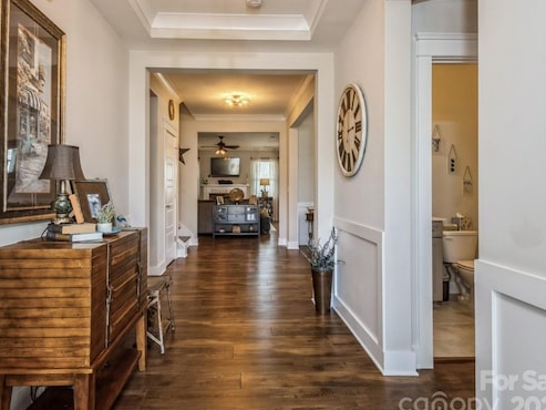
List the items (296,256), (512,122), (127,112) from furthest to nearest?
(296,256) → (127,112) → (512,122)

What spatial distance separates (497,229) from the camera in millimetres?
1259

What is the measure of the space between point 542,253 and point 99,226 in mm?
1781

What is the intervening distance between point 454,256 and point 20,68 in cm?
374

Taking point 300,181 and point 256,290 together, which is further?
point 300,181

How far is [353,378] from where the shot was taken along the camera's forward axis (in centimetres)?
214

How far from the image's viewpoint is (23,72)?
157 centimetres

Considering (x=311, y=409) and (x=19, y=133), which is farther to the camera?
(x=311, y=409)

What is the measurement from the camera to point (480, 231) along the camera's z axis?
1339 mm

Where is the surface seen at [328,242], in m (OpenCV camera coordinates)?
(0.51, 0.35, 3.28)

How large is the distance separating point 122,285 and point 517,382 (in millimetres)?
1631

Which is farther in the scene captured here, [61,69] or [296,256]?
[296,256]

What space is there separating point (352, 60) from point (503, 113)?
71.2 inches

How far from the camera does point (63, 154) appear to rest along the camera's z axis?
60.4 inches

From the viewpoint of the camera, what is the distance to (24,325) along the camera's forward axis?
1.26m

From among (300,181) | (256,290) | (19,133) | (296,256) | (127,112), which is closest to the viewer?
(19,133)

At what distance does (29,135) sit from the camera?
5.30ft

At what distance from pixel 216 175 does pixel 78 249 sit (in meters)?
10.9

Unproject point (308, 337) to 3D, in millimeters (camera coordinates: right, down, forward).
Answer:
(263, 1021, 2689)

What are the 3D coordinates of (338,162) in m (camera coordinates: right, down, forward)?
(0.58, -0.39, 3.17)

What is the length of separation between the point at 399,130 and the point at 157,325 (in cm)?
213

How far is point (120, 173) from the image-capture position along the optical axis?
2.90 meters

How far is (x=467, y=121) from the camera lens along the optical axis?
12.5ft
